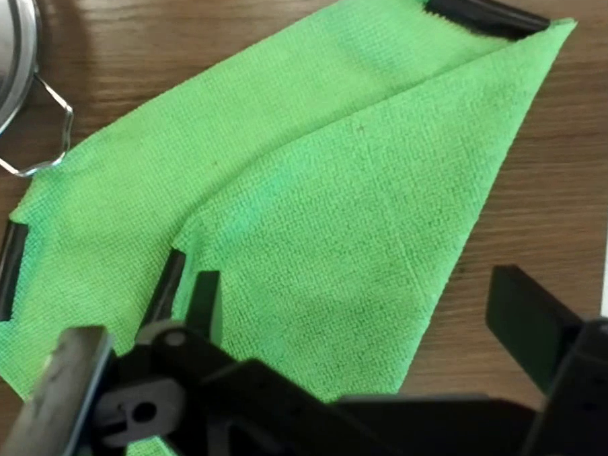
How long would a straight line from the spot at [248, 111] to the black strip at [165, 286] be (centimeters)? 8.6 centimeters
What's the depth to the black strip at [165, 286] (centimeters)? 21.9 centimeters
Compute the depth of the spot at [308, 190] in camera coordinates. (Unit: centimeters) 21.8 centimeters
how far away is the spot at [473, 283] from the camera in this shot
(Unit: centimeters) 23.8 centimeters
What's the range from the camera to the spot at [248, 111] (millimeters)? 212 millimeters
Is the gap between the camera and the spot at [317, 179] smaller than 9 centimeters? no
